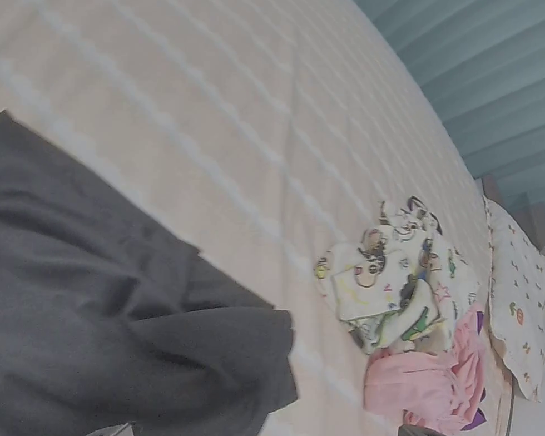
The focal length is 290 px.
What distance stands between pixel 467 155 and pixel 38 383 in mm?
1737

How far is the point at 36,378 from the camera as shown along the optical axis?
11.7 centimetres

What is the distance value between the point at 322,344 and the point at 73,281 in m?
0.23

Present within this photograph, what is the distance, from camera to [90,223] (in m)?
0.17

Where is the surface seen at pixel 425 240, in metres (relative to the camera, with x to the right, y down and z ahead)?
(0.220, 0.024, 0.391)

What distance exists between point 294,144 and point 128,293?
10.40 inches

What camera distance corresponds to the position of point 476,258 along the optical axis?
745 millimetres

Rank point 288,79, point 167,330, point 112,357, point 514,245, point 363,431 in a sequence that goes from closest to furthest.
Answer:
point 112,357 < point 167,330 < point 363,431 < point 288,79 < point 514,245

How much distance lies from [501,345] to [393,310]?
0.69 m

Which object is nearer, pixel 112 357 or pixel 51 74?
pixel 112 357

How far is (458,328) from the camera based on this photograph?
0.42m

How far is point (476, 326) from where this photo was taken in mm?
459

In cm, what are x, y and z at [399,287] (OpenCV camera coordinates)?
(14.9, 7.6, 31.3)

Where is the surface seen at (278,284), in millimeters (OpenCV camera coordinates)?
(6, 62, 267)

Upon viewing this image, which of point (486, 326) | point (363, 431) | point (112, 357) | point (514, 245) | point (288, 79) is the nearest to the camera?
point (112, 357)

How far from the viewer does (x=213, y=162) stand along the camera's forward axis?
0.898 ft

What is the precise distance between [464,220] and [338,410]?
2.403 feet

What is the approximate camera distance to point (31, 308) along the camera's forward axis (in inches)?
5.16

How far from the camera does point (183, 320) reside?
17.8 cm

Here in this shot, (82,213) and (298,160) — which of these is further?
(298,160)

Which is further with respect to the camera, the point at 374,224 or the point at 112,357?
the point at 374,224

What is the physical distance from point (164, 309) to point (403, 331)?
0.840 feet

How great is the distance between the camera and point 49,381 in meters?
0.12
